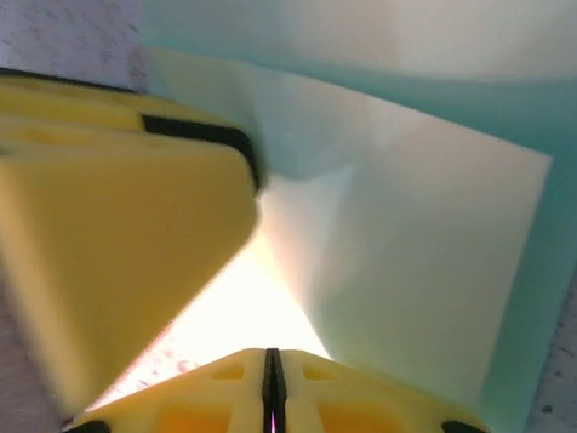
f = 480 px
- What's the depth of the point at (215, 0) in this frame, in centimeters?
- I'd estimate 9.0 centimeters.
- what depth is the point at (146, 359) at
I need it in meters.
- Around 0.172 meters.
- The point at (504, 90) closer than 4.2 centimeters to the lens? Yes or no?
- no
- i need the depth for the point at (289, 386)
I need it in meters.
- Roughly 0.073 meters from the viewpoint.
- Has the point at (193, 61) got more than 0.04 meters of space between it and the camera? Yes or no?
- yes
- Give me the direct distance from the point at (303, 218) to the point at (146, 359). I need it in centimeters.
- approx 10.6 centimeters
